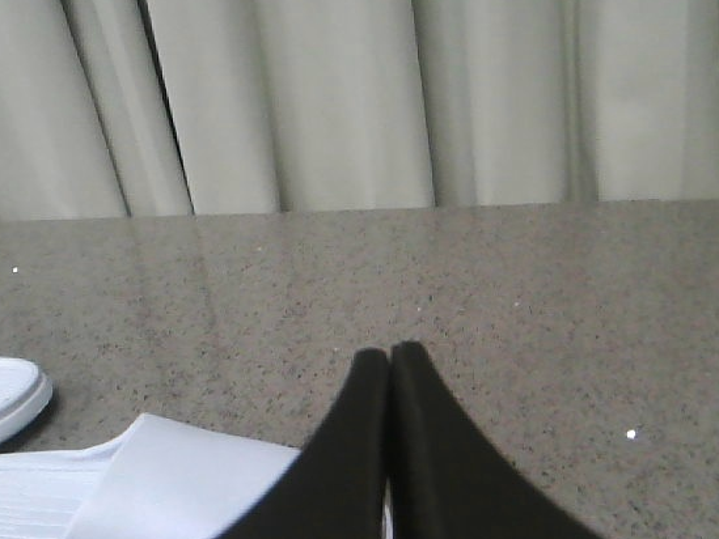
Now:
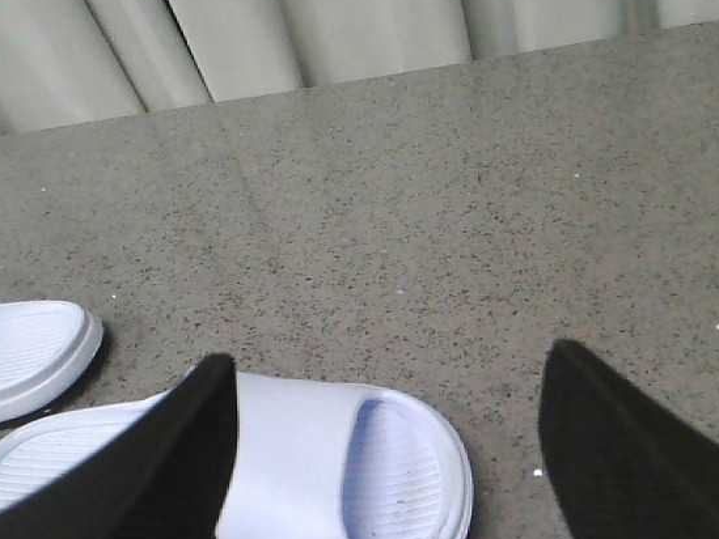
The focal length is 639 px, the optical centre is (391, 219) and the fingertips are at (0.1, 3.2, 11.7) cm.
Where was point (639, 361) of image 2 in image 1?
[557, 458]
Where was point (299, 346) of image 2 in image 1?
[242, 422]
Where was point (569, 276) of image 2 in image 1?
[501, 383]
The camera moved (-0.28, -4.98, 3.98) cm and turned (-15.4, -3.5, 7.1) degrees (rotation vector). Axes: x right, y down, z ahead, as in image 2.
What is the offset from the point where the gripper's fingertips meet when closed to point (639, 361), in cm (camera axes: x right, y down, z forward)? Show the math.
Match in image 1: (557, 458)
Lens distortion: small
With the camera's turn undone = (557, 458) rotated by (15.4, 3.5, -7.1) degrees = (606, 256)
Disparity in y = 256 - 361 = -105 px
Pixels from centre = 256 - 219 = 37 px
Depth = (focal length × move down - pixels from centre × move ahead) / disparity = (639 × (-4.98) - 37 × 3.98) / (-105) = (-3182.22 - 147.26) / (-105) = -3329.48 / (-105) = 31.7 cm
Right of the camera = (x - centre x) × depth / focal length = (639 - 391) × 31.7 / 639 = 12.3 cm
Down from the camera = (y - centre y) × depth / focal length = (361 - 219) × 31.7 / 639 = 7.0 cm
Offset = (right, down, depth) - fingertips = (12.3, 7.0, 31.7) - (0.1, 3.2, 11.7) = (12.2, 3.8, 20.0) cm
Between the fingers? no
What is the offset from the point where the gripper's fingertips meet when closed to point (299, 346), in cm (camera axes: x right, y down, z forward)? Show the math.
Match in image 1: (242, 422)
Lens distortion: small
With the camera's turn undone = (242, 422) rotated by (15.4, 3.5, -7.1) degrees = (303, 256)
Disparity in y = 256 - 346 = -90 px
Pixels from centre = 256 - 219 = 37 px
Depth = (focal length × move down - pixels from centre × move ahead) / disparity = (639 × (-4.98) - 37 × 3.98) / (-90) = (-3182.22 - 147.26) / (-90) = -3329.48 / (-90) = 37.0 cm
Right of the camera = (x - centre x) × depth / focal length = (299 - 391) × 37.0 / 639 = -5.3 cm
Down from the camera = (y - centre y) × depth / focal length = (346 - 219) × 37.0 / 639 = 7.4 cm
Offset = (right, down, depth) - fingertips = (-5.3, 7.4, 37.0) - (0.1, 3.2, 11.7) = (-5.4, 4.2, 25.3) cm
Between the fingers? no
